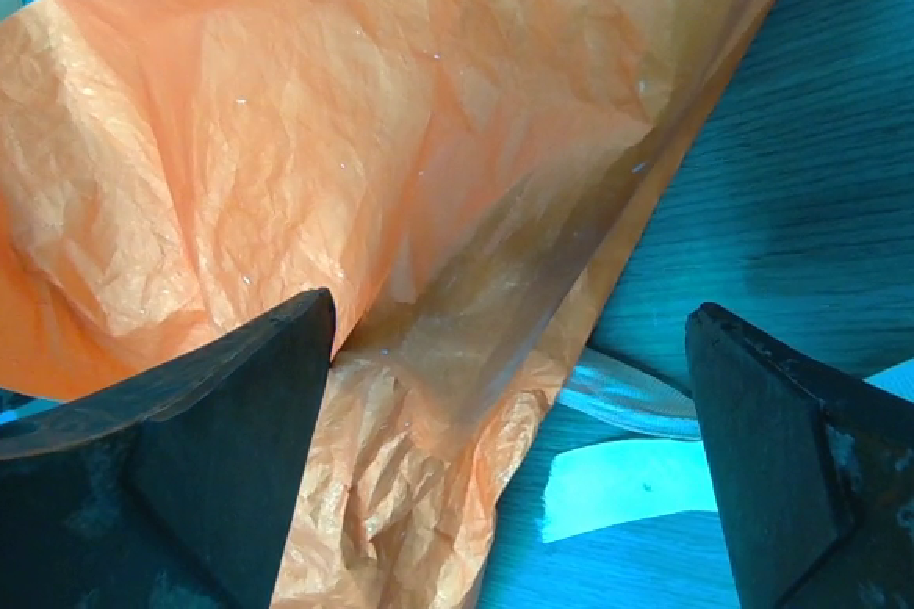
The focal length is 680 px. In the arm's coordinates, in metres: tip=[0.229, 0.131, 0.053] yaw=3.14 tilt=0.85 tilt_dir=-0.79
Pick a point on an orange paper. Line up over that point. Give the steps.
Orange paper: at (362, 77)
Spot straight below the gripper: (544, 292)
Gap right in the picture ≈ -0.042 m
Gap up in the picture ≈ 0.048 m
Picture right, in the arm's axes = (cos(yaw), sin(yaw)) = (cos(3.14), sin(3.14)) = (-1.000, 0.002)
Picture up, in the arm's axes = (-sin(yaw), cos(yaw)) = (-0.002, -1.000)
Move = gap right × picture right + gap up × picture up = -0.042 × (-1.000, 0.002) + 0.048 × (-0.002, -1.000) = (0.042, -0.048) m
Target = tip + move = (0.229, 0.131) + (0.042, -0.048) = (0.271, 0.083) m
Distance to move = √(0.042² + (-0.048)²) = 0.064 m
Lined up before moving (within 0.02 m)? 0.064 ≥ 0.02, so no
